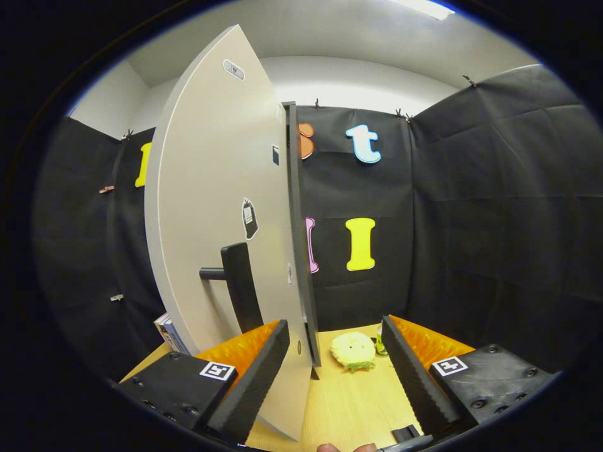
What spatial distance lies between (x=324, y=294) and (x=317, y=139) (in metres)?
0.937

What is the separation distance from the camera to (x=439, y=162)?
823 millimetres

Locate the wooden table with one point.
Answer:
(347,402)

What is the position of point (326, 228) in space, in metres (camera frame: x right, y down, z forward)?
(0.122, 0.016, 1.014)

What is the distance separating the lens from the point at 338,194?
1.010 meters

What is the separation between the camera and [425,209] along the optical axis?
0.954 meters

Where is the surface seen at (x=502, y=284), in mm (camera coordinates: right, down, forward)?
(739, 250, 461)

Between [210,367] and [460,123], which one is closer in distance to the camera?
[210,367]

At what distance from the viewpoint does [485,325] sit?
493 millimetres

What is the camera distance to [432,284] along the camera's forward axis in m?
0.892

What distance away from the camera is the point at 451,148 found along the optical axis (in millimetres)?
720

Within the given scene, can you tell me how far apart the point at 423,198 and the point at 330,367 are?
40.46 inches

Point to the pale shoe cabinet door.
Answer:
(214, 206)

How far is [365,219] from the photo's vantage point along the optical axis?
1024 millimetres

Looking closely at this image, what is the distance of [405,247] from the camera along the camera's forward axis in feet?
3.405

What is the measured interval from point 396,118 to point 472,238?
3.002ft

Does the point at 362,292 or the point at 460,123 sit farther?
the point at 362,292

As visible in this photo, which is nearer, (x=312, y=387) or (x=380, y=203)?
(x=312, y=387)

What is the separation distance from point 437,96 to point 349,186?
1.235 m
